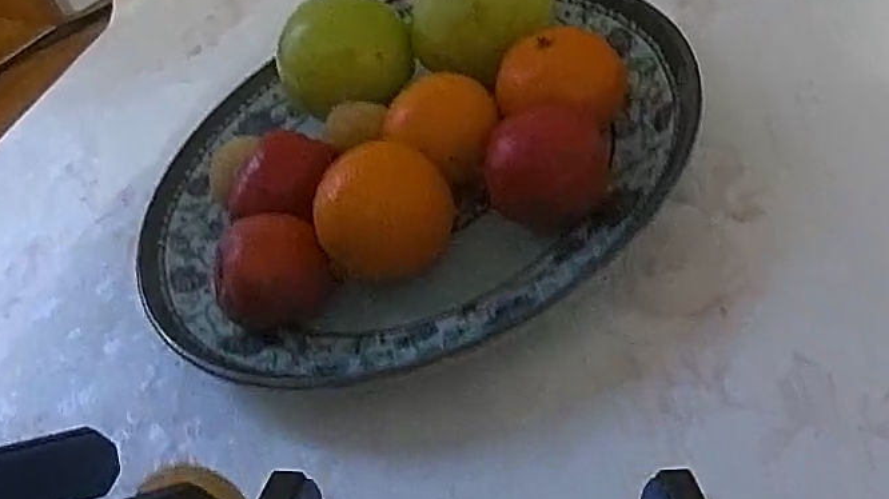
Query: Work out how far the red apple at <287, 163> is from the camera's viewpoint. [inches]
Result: 8.8
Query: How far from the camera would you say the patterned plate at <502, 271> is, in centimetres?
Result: 20.7
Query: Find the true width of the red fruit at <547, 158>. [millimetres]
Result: 30
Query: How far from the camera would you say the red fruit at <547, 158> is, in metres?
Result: 0.194
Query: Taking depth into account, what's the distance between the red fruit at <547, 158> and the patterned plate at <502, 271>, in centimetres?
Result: 3.1
